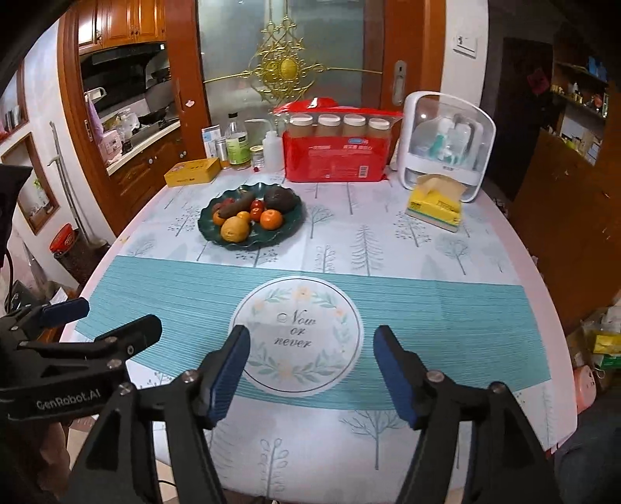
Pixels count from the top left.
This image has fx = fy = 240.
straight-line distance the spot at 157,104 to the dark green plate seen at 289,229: 2433 millimetres
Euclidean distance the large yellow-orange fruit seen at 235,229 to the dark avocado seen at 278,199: 123 millimetres
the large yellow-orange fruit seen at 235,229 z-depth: 441 millimetres
